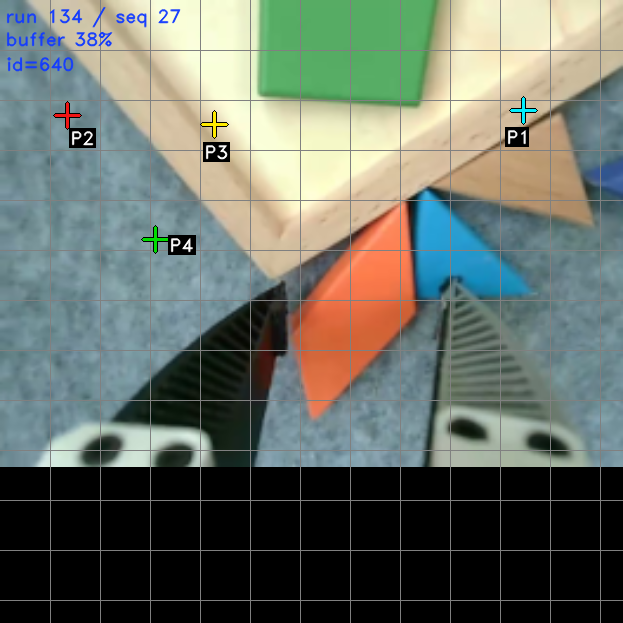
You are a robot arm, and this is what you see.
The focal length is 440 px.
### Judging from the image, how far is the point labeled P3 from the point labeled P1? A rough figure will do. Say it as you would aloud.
seven centimetres

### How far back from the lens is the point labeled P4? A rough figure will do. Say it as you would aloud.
twelve centimetres

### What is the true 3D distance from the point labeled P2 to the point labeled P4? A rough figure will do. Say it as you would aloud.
four centimetres

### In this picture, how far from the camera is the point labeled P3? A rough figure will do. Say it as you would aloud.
ten centimetres

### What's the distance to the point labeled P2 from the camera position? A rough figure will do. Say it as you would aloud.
ten centimetres

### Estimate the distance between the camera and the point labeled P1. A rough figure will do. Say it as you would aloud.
ten centimetres

